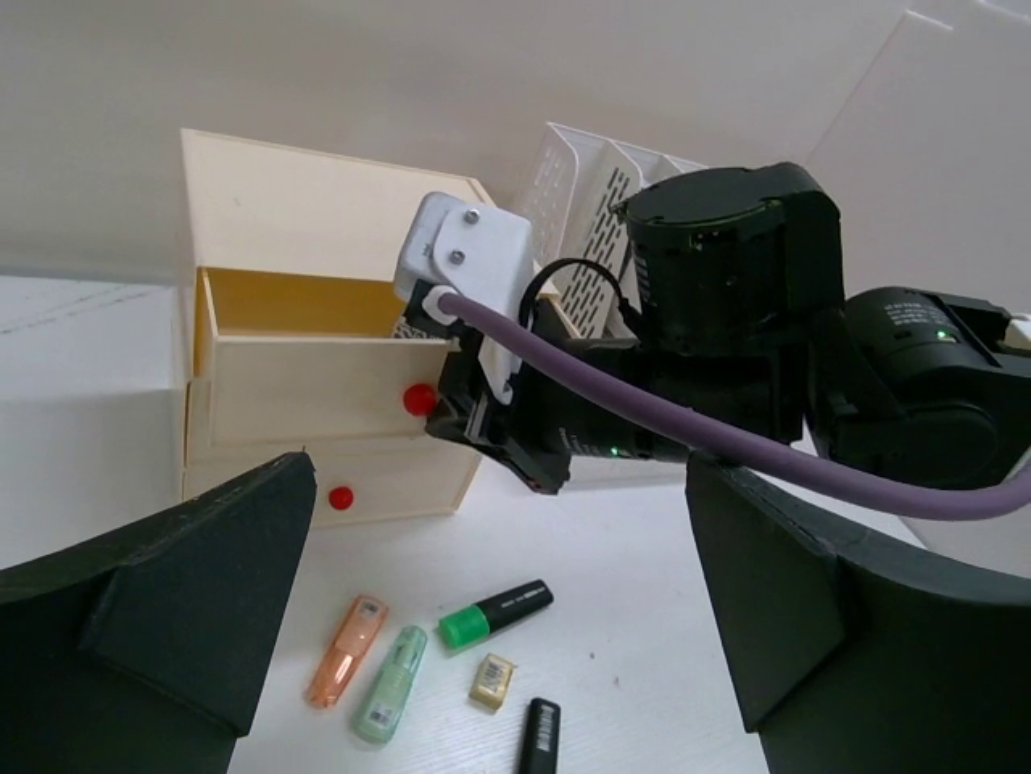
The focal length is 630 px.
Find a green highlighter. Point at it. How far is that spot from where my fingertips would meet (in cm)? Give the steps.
Where the fingertips would meet: pixel (495, 464), depth ≈ 14.9 cm
Green highlighter: pixel (377, 718), depth ≈ 40.8 cm
Forward = object depth − fingertip depth = 40.8 − 14.9 = 25.9 cm
Right of the fingertips ≈ -8.7 cm
Down from the fingertips ≈ 19.4 cm
Straight-line distance = √(forward² + right² + down²) = √(25.9² + (-8.7)² + 19.4²) = 33.5 cm
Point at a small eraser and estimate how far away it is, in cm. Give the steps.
Position in the image: (492, 681)
Edges: (484, 704), (499, 658)
Size in pixels = √((499 − 484)² + (704 − 658)²) = 48 px
True size ≈ 3.3 cm
Depth = focal length × true size ÷ size in pixels = 630 × 3.3 ÷ 48 = 43.3 cm
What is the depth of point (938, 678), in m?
0.060
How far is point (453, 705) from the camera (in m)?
0.445
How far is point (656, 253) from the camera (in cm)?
22.3
